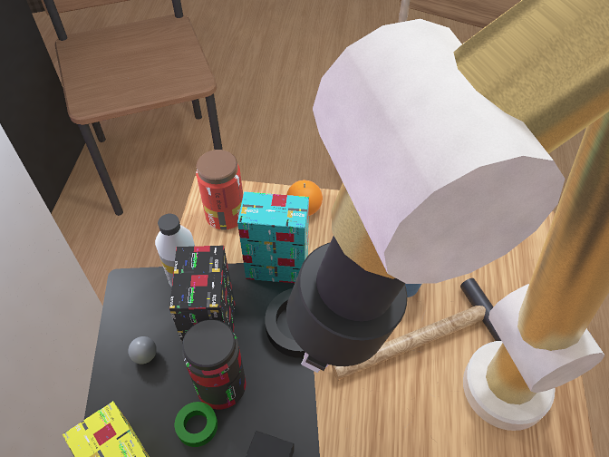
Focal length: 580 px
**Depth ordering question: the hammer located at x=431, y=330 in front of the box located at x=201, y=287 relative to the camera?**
no

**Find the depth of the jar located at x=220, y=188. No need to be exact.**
Its depth is about 93 cm.

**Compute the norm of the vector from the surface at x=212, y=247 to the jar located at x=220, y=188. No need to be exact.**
Around 16 cm, point to point.

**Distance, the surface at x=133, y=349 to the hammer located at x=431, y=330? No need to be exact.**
44 cm or so.

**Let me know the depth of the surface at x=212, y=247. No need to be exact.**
Close to 81 cm.

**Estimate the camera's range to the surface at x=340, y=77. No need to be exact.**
30 cm from the camera.

